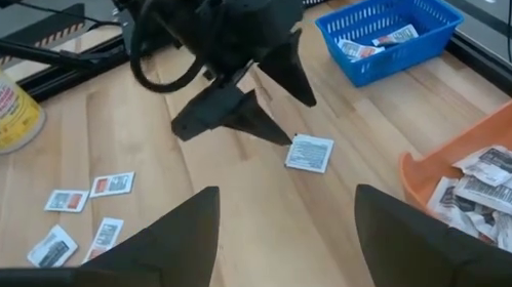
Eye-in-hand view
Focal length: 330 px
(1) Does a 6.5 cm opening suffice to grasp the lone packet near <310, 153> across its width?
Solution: Yes.
